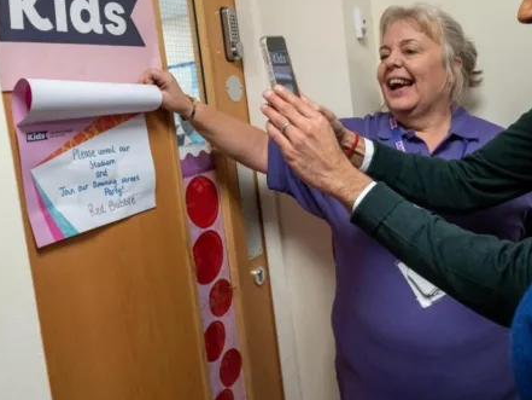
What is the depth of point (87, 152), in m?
0.88
